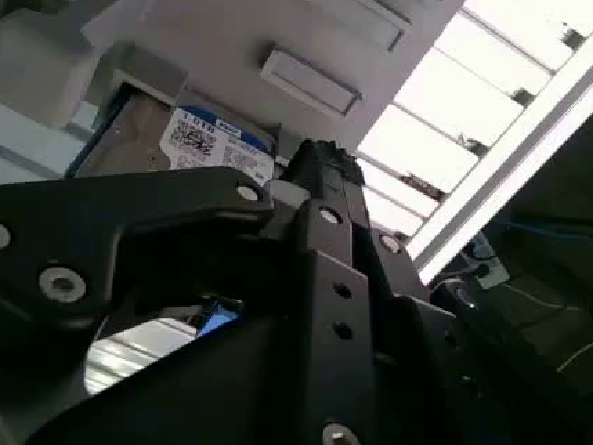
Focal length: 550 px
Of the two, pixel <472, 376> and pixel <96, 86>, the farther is pixel <96, 86>.
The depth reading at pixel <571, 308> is 148cm.
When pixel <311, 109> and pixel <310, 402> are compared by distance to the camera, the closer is pixel <310, 402>.
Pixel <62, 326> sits 7cm from the camera.
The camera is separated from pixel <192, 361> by 8cm.
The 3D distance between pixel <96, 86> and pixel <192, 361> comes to 26cm.
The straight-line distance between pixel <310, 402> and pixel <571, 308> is 161cm.
